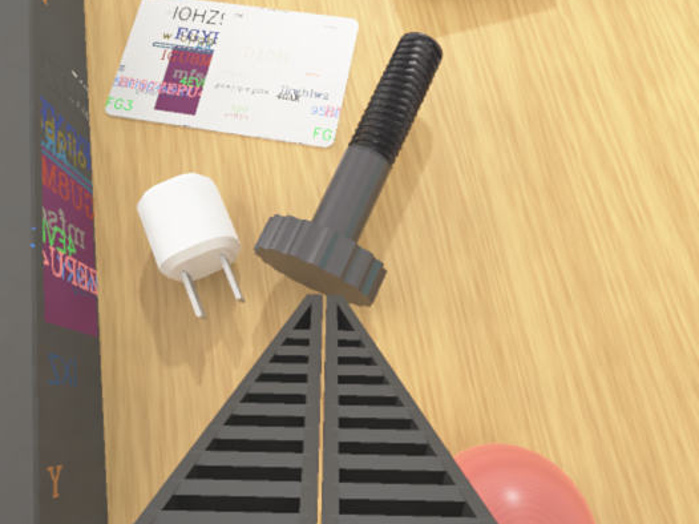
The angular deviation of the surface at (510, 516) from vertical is 67 degrees.
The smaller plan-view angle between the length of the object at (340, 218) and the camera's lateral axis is 66 degrees.
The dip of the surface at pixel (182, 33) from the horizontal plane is 0 degrees.
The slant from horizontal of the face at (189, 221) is 3 degrees.
